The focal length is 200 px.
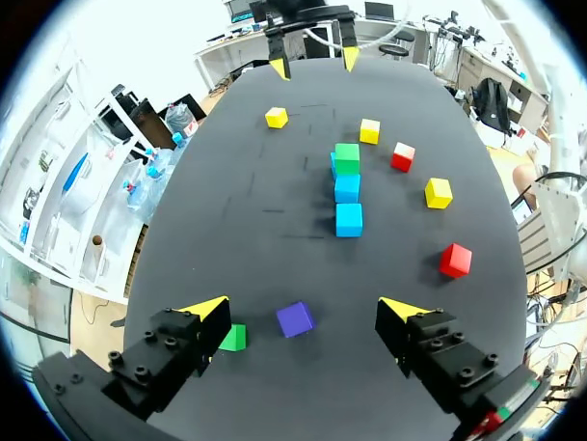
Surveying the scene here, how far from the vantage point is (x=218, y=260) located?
268 mm

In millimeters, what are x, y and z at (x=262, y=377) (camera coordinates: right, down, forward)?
(-39, 184, 185)

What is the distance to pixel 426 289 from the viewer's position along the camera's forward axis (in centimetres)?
19.3

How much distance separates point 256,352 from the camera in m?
0.20

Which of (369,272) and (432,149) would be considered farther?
(432,149)

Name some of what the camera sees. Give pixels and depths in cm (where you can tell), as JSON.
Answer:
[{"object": "purple cube", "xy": [293, 319], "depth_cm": 18.6}, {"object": "table", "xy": [226, 183], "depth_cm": 33.1}, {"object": "stacked green cube", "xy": [348, 157], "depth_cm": 22.8}, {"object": "loose green cube", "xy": [232, 336]}]

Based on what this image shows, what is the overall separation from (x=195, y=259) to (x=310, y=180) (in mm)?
210

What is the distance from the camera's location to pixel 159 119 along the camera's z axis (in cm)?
139.7

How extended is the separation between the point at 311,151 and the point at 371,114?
163mm

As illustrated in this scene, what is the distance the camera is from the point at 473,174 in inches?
9.57

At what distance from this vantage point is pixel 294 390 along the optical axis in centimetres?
17.2

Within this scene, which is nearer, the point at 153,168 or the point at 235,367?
the point at 235,367

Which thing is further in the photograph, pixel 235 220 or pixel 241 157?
pixel 241 157

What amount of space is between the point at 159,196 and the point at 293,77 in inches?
38.29

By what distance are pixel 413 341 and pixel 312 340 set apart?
16.6 centimetres

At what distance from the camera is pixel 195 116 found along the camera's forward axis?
1806mm

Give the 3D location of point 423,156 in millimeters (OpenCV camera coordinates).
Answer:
(217, -109, 278)

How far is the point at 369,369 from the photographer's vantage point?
0.550 ft
